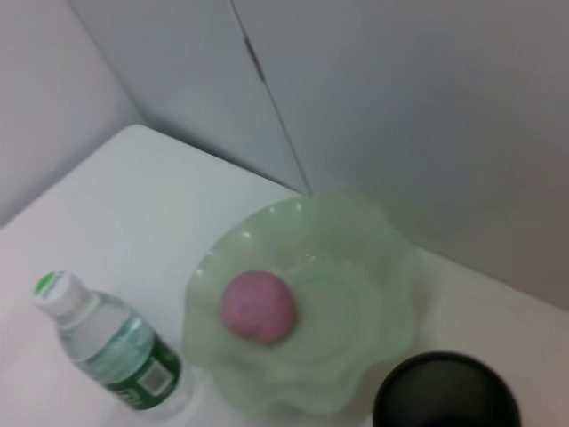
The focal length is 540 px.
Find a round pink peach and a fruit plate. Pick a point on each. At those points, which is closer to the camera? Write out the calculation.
Round pink peach: at (258, 307), depth ≈ 46.7 cm
Fruit plate: at (347, 264), depth ≈ 52.7 cm
Compare the depths: 46.7 < 52.7
Closer: round pink peach
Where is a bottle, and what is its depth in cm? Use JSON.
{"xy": [105, 337], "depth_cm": 40.6}
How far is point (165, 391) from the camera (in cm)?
46.0
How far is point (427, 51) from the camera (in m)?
0.334
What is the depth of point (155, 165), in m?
0.752
